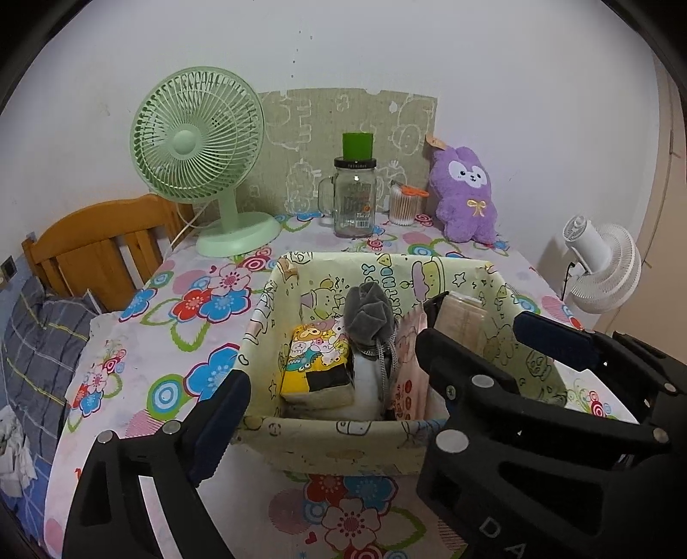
In this photo, of the spot at pixel (299,130) and the spot at pixel (484,332), the more distant one is the spot at pixel (299,130).
In this photo, of the spot at pixel (420,241) and the spot at pixel (267,360), the more distant one is the spot at pixel (420,241).
In this photo, of the spot at pixel (528,232) and the spot at pixel (360,515), the more distant one is the spot at pixel (528,232).
